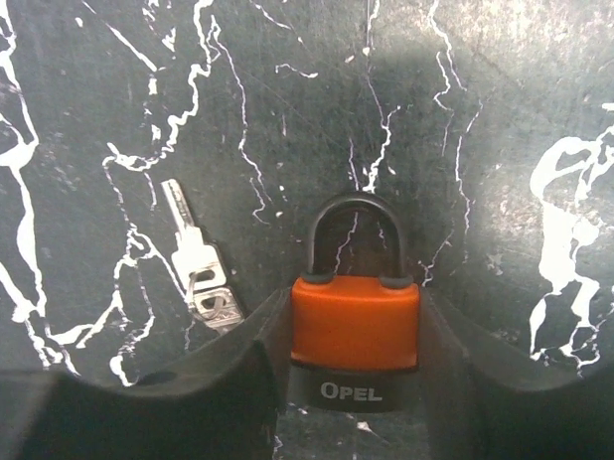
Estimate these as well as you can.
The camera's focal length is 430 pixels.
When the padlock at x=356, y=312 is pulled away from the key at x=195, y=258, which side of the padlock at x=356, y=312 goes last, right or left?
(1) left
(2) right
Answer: 1
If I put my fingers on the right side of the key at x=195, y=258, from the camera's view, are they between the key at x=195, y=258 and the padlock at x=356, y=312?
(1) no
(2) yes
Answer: 2
